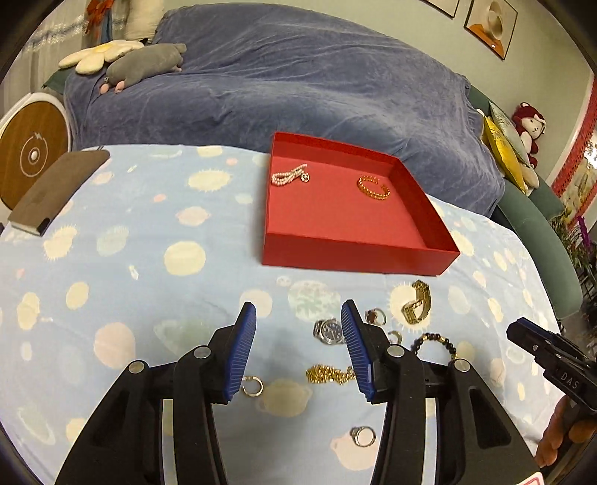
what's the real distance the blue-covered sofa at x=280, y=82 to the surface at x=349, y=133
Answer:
0.42 m
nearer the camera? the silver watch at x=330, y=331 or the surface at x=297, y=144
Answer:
the silver watch at x=330, y=331
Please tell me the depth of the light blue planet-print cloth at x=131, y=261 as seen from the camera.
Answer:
0.20 m
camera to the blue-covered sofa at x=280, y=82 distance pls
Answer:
0.82 m
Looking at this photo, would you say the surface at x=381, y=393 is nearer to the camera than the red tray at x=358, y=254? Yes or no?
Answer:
yes
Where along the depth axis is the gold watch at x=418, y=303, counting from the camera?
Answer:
0.24 m
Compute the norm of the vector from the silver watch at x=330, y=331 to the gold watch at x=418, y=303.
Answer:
0.12 m
